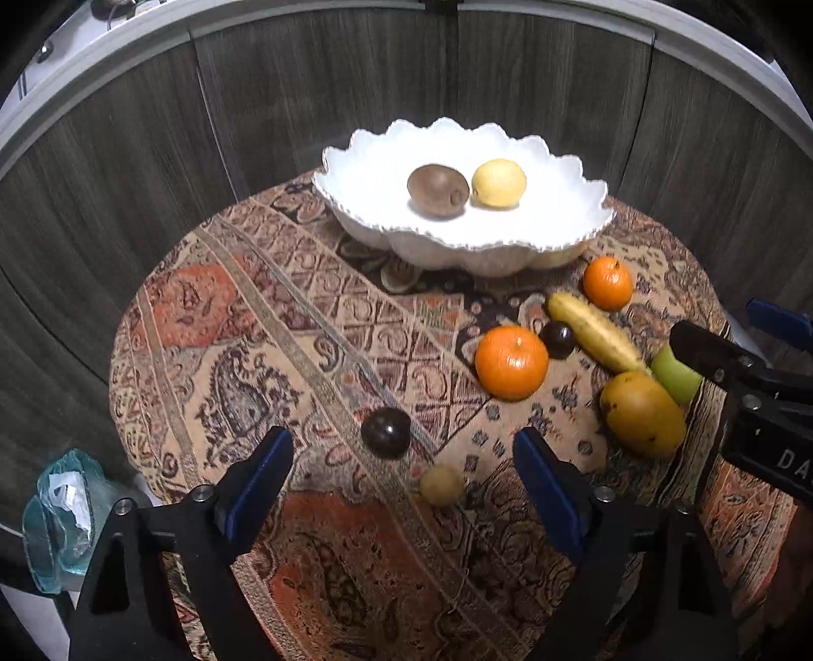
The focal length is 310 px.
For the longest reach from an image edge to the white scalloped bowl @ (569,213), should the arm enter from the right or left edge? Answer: Left.
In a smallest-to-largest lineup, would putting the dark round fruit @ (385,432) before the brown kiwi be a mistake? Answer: No.
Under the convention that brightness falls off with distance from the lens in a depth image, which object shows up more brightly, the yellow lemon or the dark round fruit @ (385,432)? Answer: The dark round fruit.
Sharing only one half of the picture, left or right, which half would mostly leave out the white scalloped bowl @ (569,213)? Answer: Left.
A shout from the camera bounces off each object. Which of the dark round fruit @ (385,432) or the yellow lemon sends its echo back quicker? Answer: The dark round fruit.
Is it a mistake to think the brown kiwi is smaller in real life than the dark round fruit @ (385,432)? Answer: Yes.
